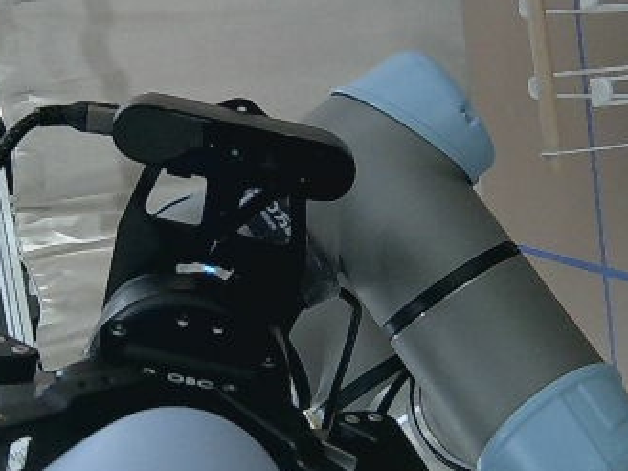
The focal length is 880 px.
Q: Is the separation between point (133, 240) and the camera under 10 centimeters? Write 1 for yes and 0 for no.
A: 0
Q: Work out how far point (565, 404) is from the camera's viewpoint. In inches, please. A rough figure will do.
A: 15 inches.
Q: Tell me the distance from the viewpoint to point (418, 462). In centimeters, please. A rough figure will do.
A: 29 centimeters.
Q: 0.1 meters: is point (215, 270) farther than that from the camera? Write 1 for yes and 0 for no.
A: 1
